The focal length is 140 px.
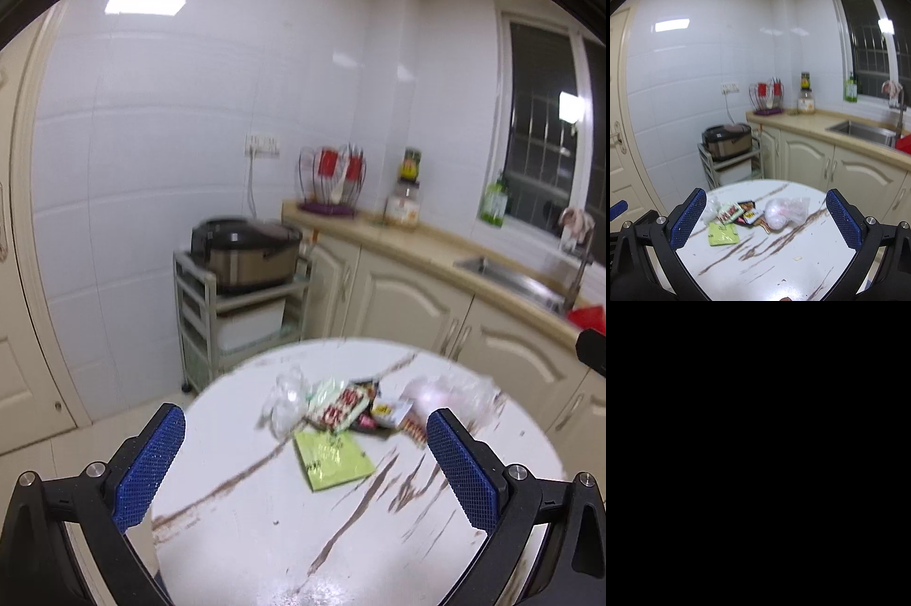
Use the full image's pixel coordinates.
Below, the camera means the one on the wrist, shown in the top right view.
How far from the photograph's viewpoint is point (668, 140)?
95.8 centimetres

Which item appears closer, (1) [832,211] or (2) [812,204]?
(1) [832,211]

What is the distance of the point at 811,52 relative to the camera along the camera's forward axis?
109.1 centimetres

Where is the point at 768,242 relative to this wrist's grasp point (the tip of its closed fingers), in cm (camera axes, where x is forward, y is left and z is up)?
(17.3, -1.3, -19.3)

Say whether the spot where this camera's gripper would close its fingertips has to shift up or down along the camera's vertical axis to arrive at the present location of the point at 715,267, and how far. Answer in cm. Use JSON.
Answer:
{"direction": "down", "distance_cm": 23.2}

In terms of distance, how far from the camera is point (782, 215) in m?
0.35

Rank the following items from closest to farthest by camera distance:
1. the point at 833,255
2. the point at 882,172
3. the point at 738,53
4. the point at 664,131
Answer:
1. the point at 833,255
2. the point at 882,172
3. the point at 664,131
4. the point at 738,53

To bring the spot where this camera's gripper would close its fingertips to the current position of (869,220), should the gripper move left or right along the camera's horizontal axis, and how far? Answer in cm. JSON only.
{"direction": "right", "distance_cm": 6.1}

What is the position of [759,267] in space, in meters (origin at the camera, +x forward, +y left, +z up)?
(0.239, 0.005, -0.258)

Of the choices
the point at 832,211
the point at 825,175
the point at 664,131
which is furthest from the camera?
the point at 664,131

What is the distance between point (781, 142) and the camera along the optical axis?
1035mm

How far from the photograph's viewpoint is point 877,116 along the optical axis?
2.770ft

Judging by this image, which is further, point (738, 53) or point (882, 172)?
point (738, 53)

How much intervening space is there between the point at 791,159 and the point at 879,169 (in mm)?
608

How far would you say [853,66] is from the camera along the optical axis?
0.89 metres

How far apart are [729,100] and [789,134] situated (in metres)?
0.60

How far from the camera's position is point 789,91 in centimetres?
127.1

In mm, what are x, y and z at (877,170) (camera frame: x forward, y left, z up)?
(513, -561, -96)

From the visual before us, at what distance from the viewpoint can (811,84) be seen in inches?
48.69

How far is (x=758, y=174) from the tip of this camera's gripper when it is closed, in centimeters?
110.0

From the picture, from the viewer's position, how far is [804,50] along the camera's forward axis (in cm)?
113.9

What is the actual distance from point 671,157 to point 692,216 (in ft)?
3.75

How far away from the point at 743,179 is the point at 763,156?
278 millimetres

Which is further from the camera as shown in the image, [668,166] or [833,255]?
[668,166]

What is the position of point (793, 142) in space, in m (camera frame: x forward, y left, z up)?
(0.937, -0.219, 0.055)

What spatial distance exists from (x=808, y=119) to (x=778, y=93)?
402 millimetres

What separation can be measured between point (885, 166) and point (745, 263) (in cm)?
67.7
